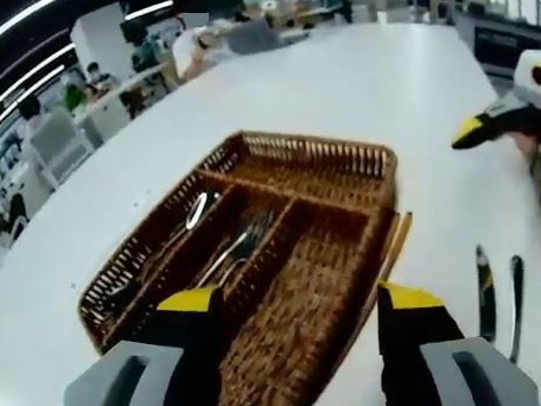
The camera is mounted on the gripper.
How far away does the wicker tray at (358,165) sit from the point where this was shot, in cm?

Its depth is about 29.9 centimeters.

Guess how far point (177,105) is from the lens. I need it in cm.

It's roughly 81.0 centimeters from the lens.

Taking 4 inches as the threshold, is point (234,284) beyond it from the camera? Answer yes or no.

yes

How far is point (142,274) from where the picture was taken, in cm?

Maybe 28.8 centimeters.

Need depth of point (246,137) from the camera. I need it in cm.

Estimated at 37.9 centimeters.

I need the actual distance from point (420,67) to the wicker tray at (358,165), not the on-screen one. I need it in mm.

About 510 millimeters apart.

